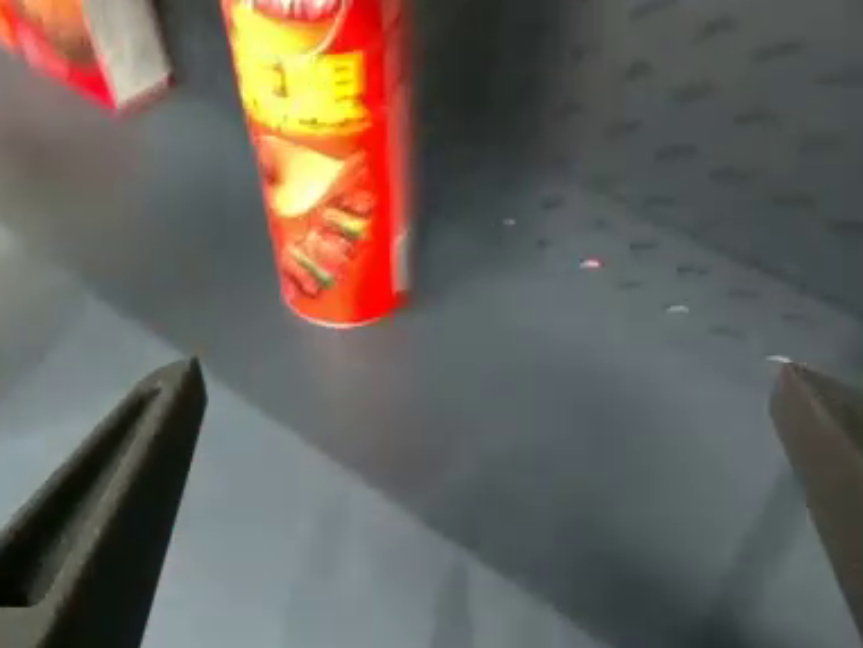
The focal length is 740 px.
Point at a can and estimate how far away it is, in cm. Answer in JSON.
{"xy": [320, 48], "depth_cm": 26.0}
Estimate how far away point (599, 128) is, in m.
0.33
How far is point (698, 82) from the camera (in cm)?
29.1
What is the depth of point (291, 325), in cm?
38.8
